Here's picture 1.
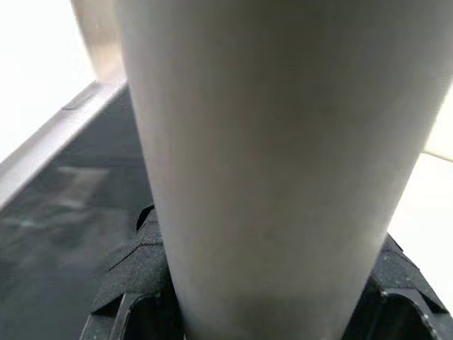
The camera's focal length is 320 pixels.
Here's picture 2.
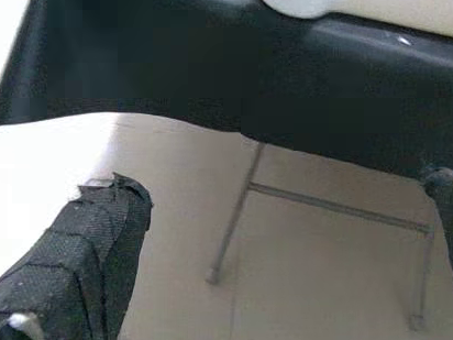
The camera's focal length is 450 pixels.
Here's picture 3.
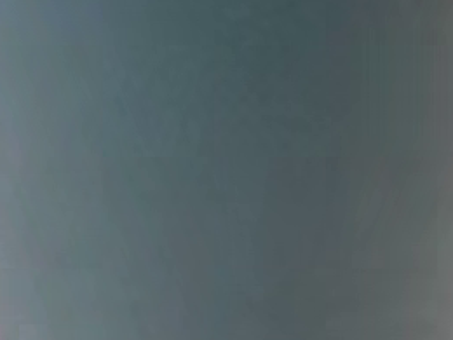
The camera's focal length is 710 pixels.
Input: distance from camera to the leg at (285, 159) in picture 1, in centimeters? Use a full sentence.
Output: The picture puts the leg at (285, 159) in picture 1 at a depth of 4.3 centimetres.
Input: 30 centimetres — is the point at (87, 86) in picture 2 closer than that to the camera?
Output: No.
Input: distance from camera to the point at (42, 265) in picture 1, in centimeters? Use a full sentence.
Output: In camera coordinates, the point at (42, 265) in picture 1 has a depth of 21.8 centimetres.
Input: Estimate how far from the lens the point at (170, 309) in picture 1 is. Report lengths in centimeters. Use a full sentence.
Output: Measured from the camera, the point at (170, 309) in picture 1 is 6.2 centimetres away.
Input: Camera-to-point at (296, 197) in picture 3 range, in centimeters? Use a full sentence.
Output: The camera's distance to the point at (296, 197) in picture 3 comes out to 3.9 centimetres.
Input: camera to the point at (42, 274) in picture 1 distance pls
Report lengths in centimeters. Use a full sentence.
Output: Along the camera's viewing axis, the point at (42, 274) in picture 1 is 21.2 centimetres out.
